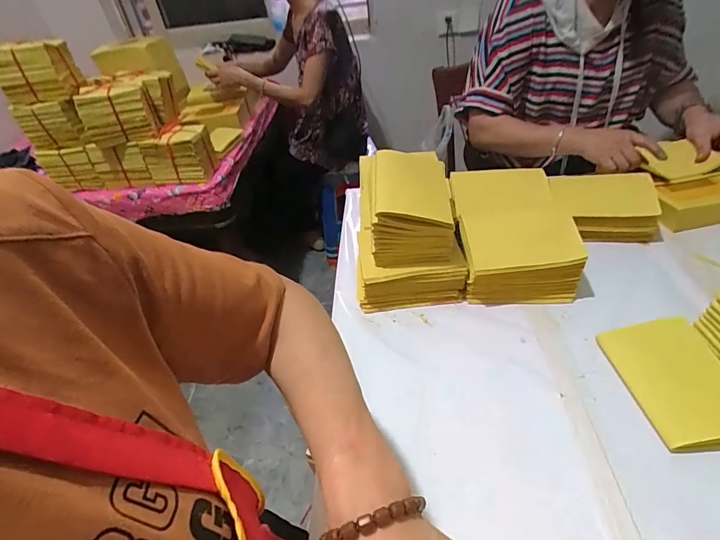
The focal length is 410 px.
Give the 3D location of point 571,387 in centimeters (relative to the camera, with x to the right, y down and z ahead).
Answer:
(27.1, 15.1, 52.2)

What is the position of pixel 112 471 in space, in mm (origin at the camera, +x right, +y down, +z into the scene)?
(-102, 83, 168)

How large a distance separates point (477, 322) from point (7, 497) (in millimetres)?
568

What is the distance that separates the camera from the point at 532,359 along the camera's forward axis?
55.9 cm

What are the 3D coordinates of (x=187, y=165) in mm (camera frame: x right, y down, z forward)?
(-511, -310, 1210)

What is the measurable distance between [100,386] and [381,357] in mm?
444

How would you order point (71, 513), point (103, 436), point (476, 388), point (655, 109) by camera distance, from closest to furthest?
point (71, 513) < point (103, 436) < point (476, 388) < point (655, 109)

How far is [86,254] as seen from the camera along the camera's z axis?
7.70 inches

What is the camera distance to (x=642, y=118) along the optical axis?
41.88 inches

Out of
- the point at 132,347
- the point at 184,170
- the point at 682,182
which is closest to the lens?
the point at 132,347

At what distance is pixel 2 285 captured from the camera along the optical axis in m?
0.16

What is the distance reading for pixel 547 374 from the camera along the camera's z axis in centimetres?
53.9

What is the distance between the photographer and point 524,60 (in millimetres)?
913

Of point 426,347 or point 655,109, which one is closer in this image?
point 426,347

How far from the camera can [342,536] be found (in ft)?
0.70

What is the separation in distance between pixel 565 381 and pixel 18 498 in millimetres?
551

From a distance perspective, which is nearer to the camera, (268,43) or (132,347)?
(132,347)

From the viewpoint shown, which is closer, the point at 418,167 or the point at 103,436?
the point at 103,436

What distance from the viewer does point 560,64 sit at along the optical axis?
3.043 ft

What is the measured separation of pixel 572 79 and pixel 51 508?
3.655ft

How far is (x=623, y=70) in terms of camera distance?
0.95m

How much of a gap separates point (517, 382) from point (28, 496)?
522 millimetres

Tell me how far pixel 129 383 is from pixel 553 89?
3.428 feet
